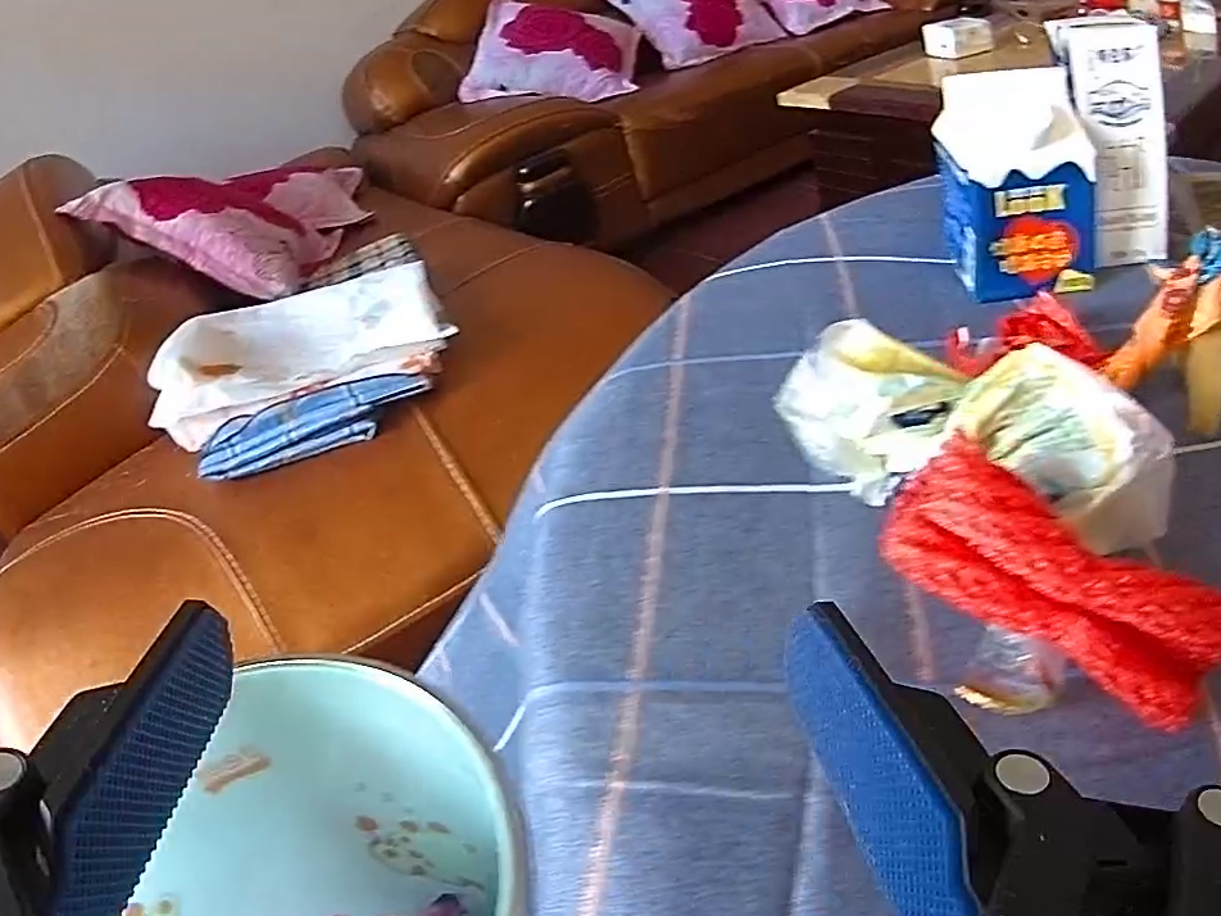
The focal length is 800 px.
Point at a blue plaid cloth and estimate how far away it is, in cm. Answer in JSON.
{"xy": [330, 418], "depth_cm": 87.5}
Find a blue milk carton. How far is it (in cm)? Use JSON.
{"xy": [1015, 152], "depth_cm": 30.5}
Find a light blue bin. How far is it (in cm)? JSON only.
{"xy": [345, 789], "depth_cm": 34.1}
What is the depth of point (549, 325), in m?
0.966
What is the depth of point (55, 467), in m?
1.017
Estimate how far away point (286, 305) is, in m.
1.173
